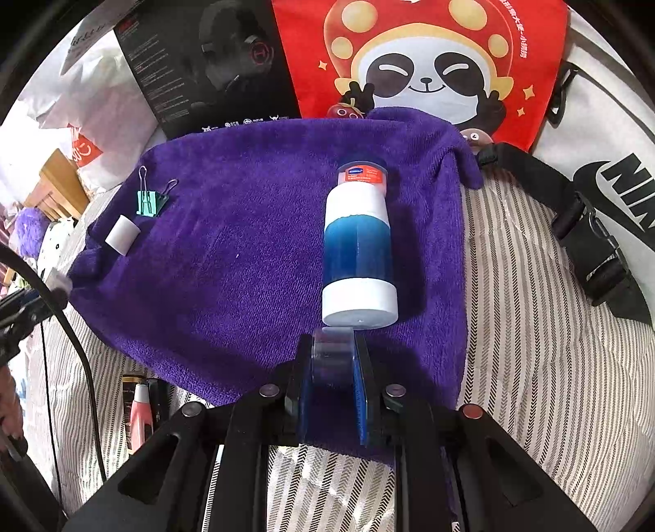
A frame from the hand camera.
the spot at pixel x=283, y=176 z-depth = 0.194 metres
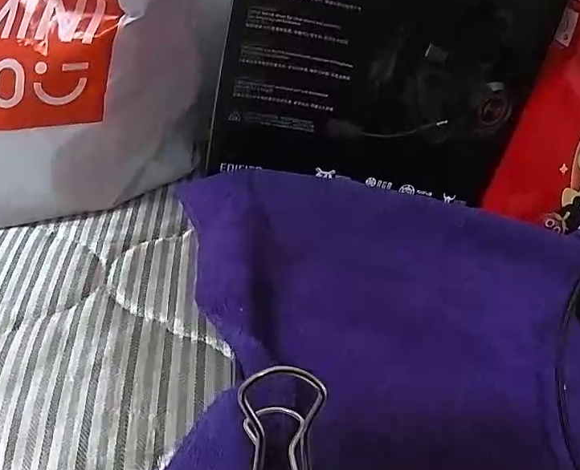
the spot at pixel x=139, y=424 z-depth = 0.185 metres
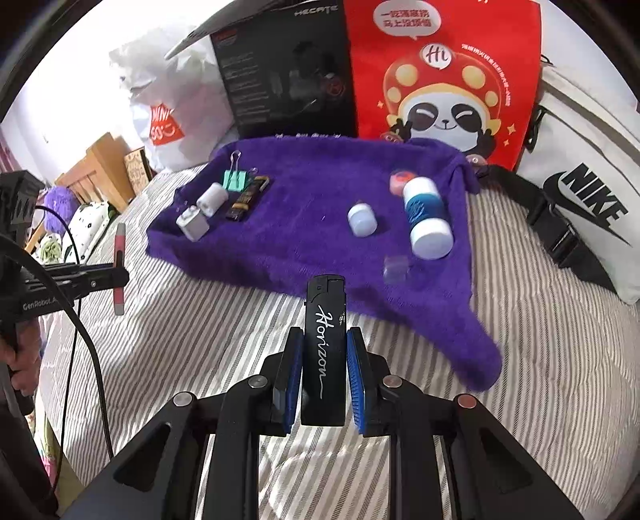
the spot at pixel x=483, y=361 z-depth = 0.130 metres
